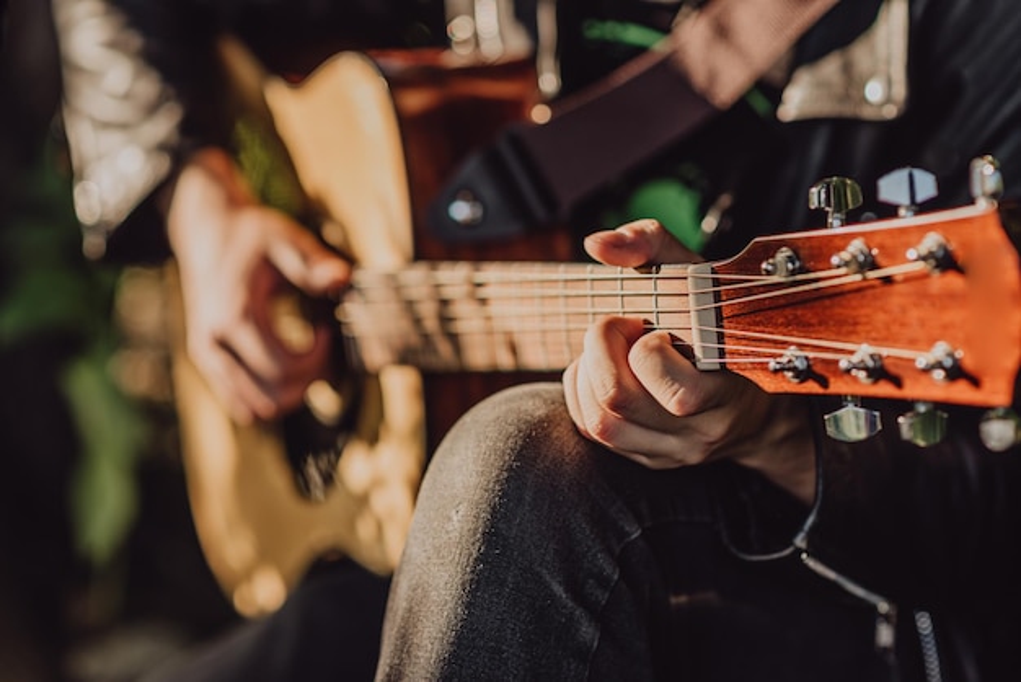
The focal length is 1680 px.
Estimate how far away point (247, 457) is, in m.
1.162
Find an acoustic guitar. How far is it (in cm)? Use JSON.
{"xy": [374, 221], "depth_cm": 100.2}
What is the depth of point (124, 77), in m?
1.169
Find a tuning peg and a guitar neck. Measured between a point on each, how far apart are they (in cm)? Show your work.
Tuning peg: at (907, 190), depth: about 66.1 cm
Guitar neck: at (498, 314), depth: about 87.1 cm
Gap in the image plane: about 16.9 cm
Depth gap = 87.1 - 66.1 = 21.0 cm
Distance = sqrt(gap in the image plane^2 + depth gap^2) = sqrt(16.9^2 + 21.0^2) = 27.0 cm
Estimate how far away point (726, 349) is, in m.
0.709
